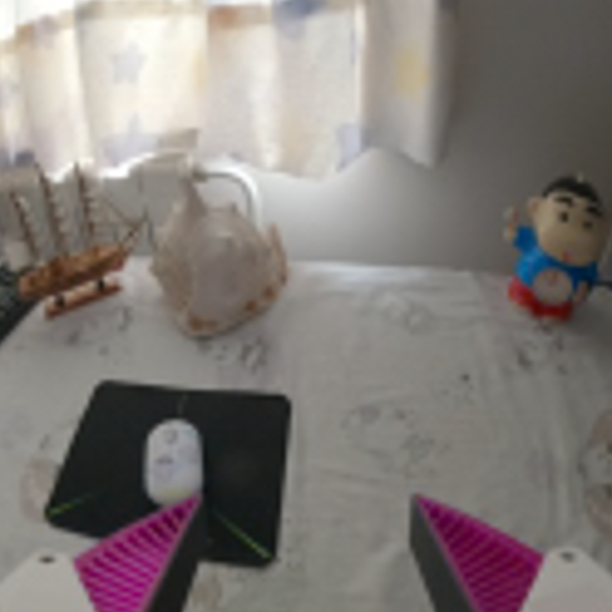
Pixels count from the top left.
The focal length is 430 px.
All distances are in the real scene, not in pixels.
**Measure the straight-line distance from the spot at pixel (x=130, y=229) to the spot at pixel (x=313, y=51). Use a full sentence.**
The Euclidean distance from the spot at pixel (x=130, y=229) to the spot at pixel (x=313, y=51) measures 38.9 cm.

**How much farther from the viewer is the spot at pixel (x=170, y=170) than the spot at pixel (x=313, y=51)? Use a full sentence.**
The range offset of the spot at pixel (x=170, y=170) beyond the spot at pixel (x=313, y=51) is 19.8 cm.

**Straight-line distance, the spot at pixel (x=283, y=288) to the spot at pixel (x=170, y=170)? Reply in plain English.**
Straight-line distance, the spot at pixel (x=283, y=288) to the spot at pixel (x=170, y=170): 35.0 cm.

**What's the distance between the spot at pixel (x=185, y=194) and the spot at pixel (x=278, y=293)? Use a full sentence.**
In the real scene, the spot at pixel (x=185, y=194) and the spot at pixel (x=278, y=293) are separated by 20.4 cm, point to point.

